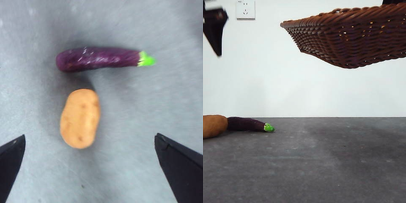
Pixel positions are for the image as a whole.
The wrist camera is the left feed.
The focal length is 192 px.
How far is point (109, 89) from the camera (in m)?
0.342
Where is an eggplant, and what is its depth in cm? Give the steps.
Position in the image: (100, 58)
Edge pixels: (55, 61), (146, 53)
Apparent size = √((146 − 55)² + (61 − 53)²) = 91 px
Physical size ≈ 15.6 cm
Distance from the camera = focal length × physical size / apparent size = 192 × 15.6 / 91 = 32.9 cm
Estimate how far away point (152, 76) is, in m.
0.343
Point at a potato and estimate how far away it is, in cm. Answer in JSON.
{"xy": [80, 118], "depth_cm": 28.1}
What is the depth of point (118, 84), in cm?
34.3
